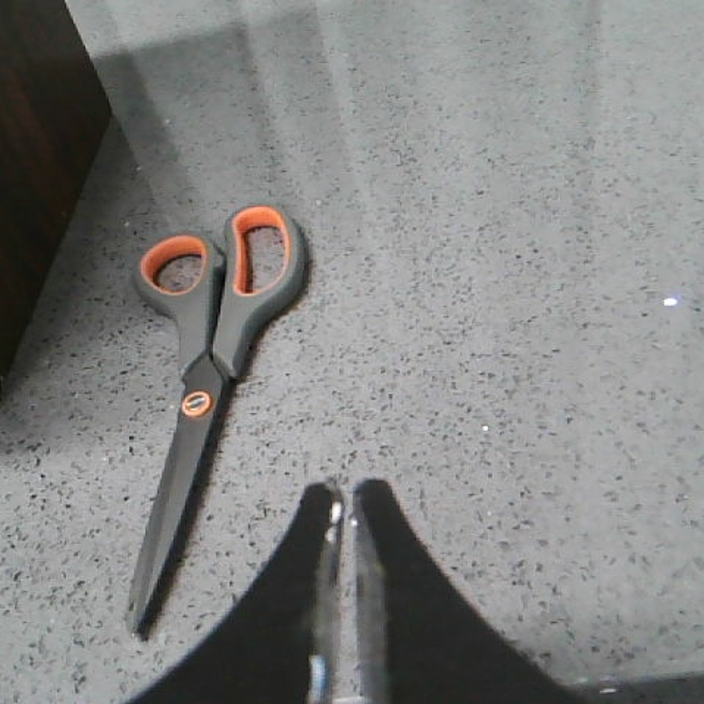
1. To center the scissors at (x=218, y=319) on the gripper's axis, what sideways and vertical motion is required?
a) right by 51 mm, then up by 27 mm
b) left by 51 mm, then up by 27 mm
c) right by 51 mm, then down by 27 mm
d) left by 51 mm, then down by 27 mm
d
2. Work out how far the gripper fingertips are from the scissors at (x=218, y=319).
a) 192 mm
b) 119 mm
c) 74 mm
a
